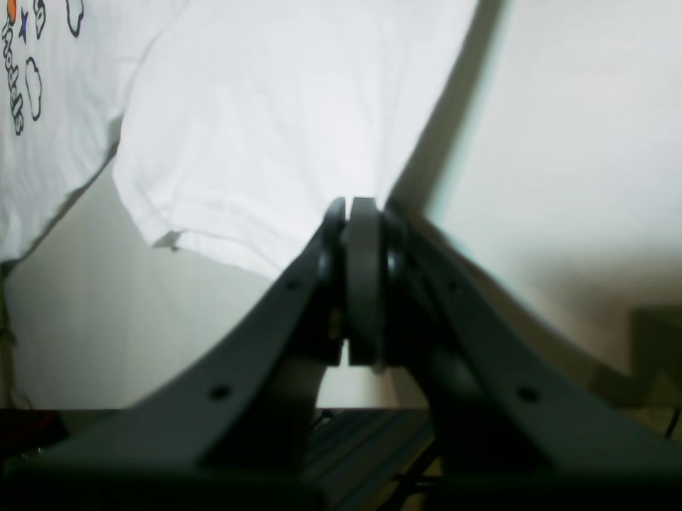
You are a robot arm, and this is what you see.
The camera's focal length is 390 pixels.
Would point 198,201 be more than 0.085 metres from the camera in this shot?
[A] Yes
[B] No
[A] Yes
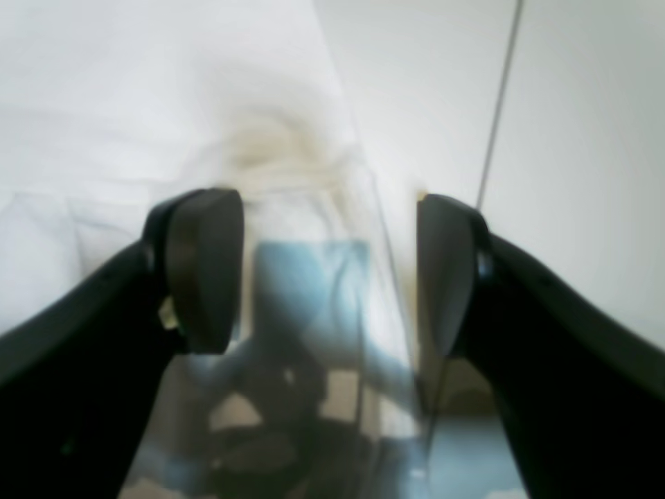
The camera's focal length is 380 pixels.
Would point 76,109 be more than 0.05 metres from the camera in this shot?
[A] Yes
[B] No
[A] Yes
